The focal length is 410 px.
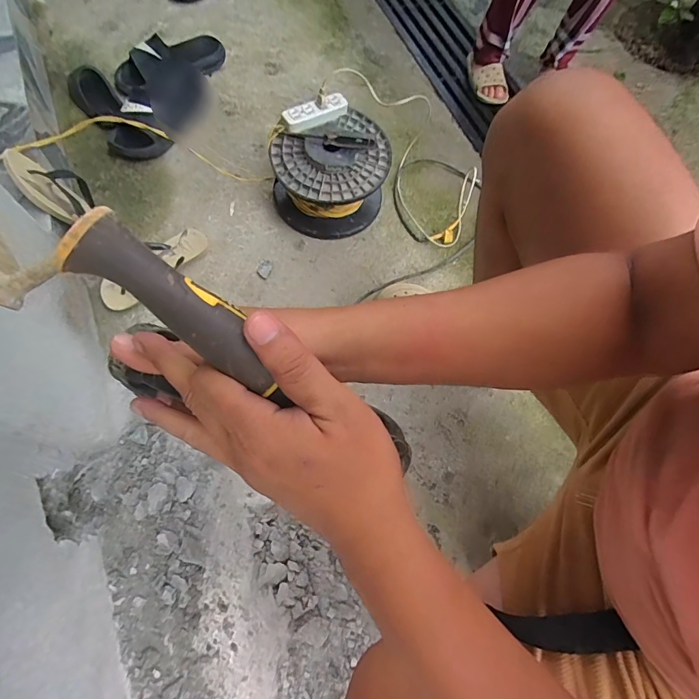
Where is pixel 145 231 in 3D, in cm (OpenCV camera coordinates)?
(-42.1, -24.3, 85.4)

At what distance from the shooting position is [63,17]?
1.032 m

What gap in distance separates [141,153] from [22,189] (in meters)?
0.321

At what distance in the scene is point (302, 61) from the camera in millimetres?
1068

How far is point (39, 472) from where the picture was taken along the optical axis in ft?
1.800

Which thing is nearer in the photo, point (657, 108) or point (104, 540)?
point (104, 540)

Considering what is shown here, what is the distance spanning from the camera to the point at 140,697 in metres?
0.578

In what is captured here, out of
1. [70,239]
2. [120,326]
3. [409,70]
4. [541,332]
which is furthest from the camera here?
[409,70]

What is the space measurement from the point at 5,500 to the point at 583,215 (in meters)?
0.690

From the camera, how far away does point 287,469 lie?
0.673ft

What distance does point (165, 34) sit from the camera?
1039mm

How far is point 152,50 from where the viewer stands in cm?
92.6

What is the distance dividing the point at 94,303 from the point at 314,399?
0.744 metres

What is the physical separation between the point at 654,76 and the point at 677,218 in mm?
1223

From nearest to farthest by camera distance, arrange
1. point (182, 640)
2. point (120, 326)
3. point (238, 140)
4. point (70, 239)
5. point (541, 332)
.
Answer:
point (70, 239) → point (541, 332) → point (182, 640) → point (120, 326) → point (238, 140)

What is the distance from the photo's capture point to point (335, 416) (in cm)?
20.6

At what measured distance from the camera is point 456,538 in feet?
2.292

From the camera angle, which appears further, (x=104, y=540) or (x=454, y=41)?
(x=454, y=41)

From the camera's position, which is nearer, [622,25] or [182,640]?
[182,640]

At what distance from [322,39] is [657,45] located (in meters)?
1.007

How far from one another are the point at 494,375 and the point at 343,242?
2.111 feet

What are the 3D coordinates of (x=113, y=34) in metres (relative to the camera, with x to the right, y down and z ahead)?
(-0.596, -0.797, 1.046)

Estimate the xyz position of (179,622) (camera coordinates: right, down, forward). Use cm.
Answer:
(-25.3, 40.6, 61.5)
